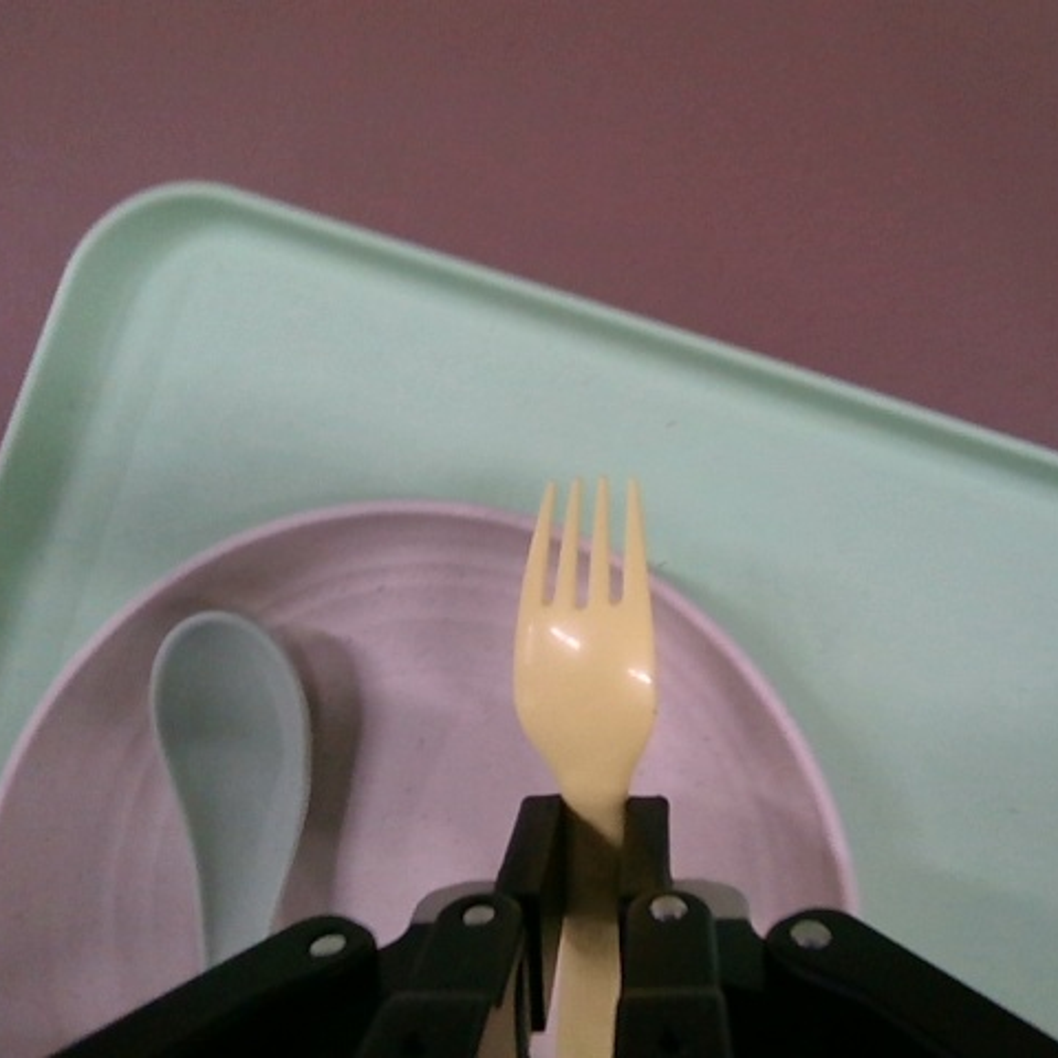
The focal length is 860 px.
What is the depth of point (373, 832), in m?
0.205
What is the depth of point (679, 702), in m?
0.203
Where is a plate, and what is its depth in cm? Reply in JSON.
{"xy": [389, 600], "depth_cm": 20.8}
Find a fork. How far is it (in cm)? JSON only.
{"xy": [585, 644], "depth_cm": 15.4}
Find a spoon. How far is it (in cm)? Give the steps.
Location: (228, 693)
Edges: (208, 612), (273, 914)
Size in the image = sqrt((273 - 208)^2 + (914 - 612)^2) = 309 px
Physical size ≈ 7.1 cm
Distance from the camera = focal length * physical size / size in the image = 860 * 7.1 / 309 = 19.8 cm
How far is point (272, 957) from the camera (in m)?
0.107
